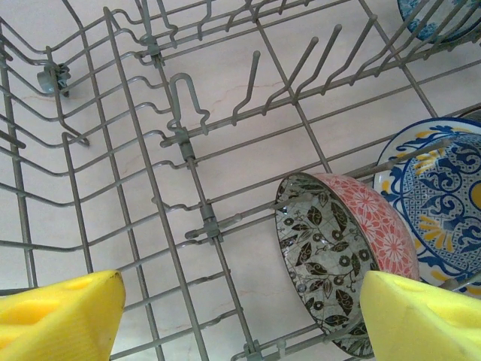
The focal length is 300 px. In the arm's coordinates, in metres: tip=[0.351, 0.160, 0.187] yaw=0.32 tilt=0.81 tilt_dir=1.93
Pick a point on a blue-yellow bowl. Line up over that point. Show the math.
Blue-yellow bowl: pixel (440, 195)
Spot straight below the gripper: (250, 285)
Offset right in the picture ≈ 0.152 m
Offset up in the picture ≈ 0.069 m
Picture right, in the arm's axes = (cos(yaw), sin(yaw)) = (cos(0.32), sin(0.32)) = (0.949, 0.315)
Picture up, in the arm's axes = (-sin(yaw), cos(yaw)) = (-0.315, 0.949)
Move = offset right · picture right + offset up · picture up = 0.152 · (0.949, 0.315) + 0.069 · (-0.315, 0.949) = (0.123, 0.113) m
Target = tip + move = (0.351, 0.160) + (0.123, 0.113) = (0.474, 0.273) m
Distance to move = √(0.123² + 0.113²) = 0.167 m
Lined up already (within 0.02 m)? 0.167 ≥ 0.02, so no
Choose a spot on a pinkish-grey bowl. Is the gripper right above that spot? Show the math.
Pinkish-grey bowl: pixel (342, 259)
Spot straight below the gripper: (250, 285)
Offset right in the picture ≈ 0.072 m
Offset up in the picture ≈ 0.020 m
Picture right, in the arm's axes = (cos(yaw), sin(yaw)) = (cos(0.32), sin(0.32)) = (0.949, 0.315)
Picture up, in the arm's axes = (-sin(yaw), cos(yaw)) = (-0.315, 0.949)
Move = offset right · picture right + offset up · picture up = 0.072 · (0.949, 0.315) + 0.020 · (-0.315, 0.949) = (0.062, 0.042) m
Target = tip + move = (0.351, 0.160) + (0.062, 0.042) = (0.413, 0.202) m
Distance to move = √(0.062² + 0.042²) = 0.075 m
Lined up (within 0.02 m)? 0.075 ≥ 0.02, so no
